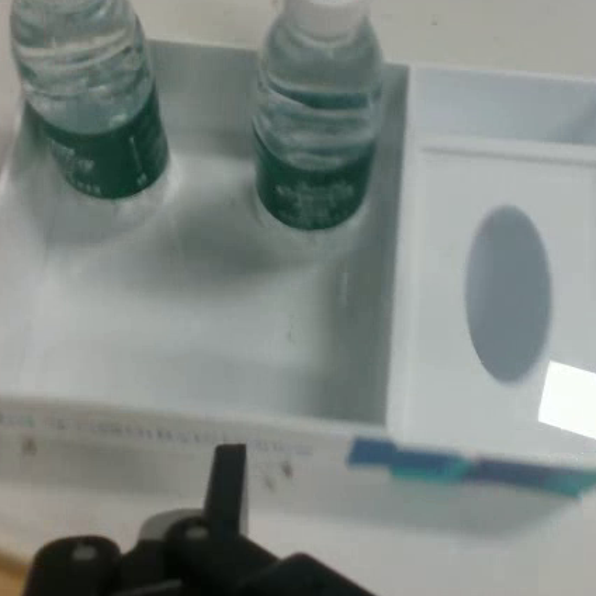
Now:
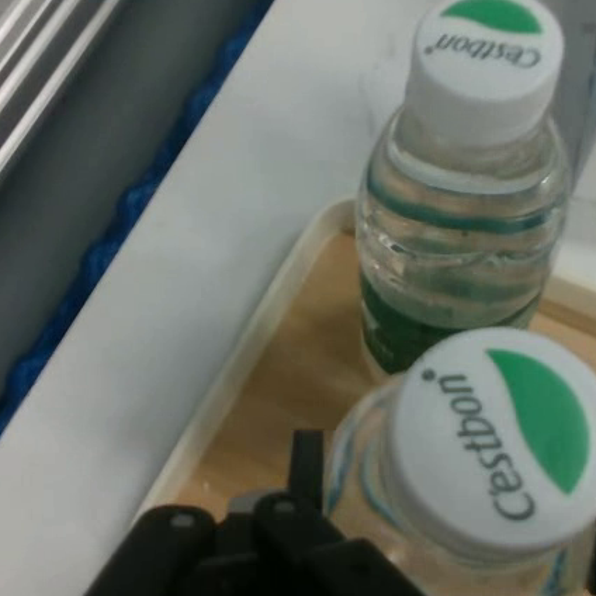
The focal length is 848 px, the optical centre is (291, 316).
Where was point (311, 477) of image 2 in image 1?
on the gripper
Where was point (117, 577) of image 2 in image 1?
on the gripper
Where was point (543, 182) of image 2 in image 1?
moved
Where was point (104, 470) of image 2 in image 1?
out of view
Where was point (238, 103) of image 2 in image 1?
out of view
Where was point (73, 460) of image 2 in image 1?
out of view
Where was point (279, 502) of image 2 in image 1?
on the gripper
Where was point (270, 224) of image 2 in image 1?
out of view
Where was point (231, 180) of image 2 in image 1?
out of view
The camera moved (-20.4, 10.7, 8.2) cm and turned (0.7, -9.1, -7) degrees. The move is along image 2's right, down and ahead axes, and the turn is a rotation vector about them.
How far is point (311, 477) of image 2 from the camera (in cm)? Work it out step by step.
Match in image 1: it moves with the camera, so can't triangulate
Estimated depth ≈ 14.8 cm
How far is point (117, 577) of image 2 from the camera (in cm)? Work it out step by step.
Match in image 1: it moves with the camera, so can't triangulate
Estimated depth ≈ 11.5 cm
